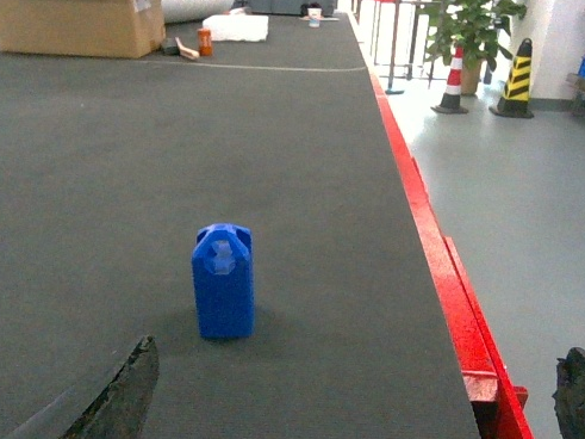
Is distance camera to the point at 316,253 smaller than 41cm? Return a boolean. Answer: False
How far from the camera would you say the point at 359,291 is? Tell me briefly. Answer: That's 46.6cm.
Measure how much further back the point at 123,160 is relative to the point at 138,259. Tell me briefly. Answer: That's about 26.7cm.
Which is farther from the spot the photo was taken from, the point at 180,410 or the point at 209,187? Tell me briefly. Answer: The point at 209,187 is the farther one.
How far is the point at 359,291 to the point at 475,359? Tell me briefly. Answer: Looks like 12.4cm.
